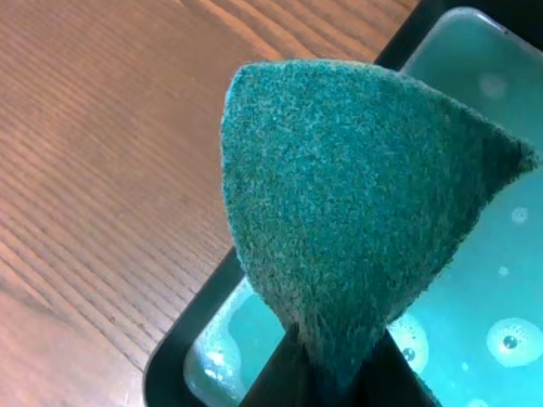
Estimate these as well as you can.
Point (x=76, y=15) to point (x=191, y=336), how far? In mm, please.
199 mm
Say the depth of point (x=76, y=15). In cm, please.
29.8 cm
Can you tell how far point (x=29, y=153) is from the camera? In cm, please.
29.3 cm
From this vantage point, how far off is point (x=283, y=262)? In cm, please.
8.7 cm
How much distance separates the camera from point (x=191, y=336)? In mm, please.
256 mm
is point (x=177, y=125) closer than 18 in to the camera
Yes
